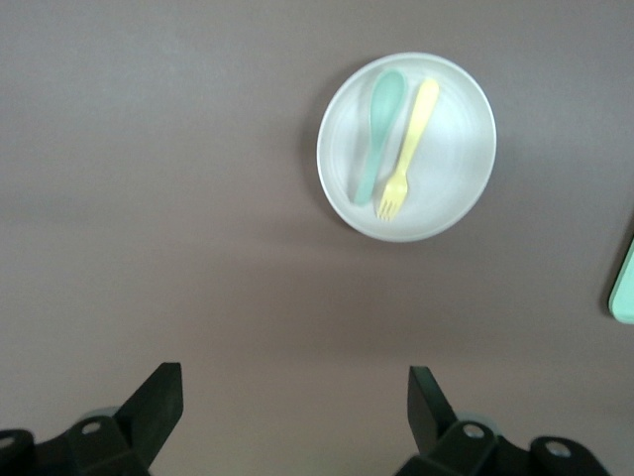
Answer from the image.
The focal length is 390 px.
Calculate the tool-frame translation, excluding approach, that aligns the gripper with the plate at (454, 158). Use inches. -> It's 6.5 inches to the right and 5.3 inches up in the gripper's frame.
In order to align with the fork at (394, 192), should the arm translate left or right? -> Confirmed: right.
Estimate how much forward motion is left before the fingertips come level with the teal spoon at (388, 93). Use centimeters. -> Roughly 25.7 centimeters ahead of the tips.
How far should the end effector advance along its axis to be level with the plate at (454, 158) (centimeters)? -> Roughly 29.6 centimeters.
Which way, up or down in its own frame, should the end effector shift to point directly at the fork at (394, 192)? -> In the end effector's frame, pointing straight at the fork at (394, 192) requires the gripper to move up.
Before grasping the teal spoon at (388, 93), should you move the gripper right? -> yes
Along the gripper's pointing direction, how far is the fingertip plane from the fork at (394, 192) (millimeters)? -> 290 millimeters.
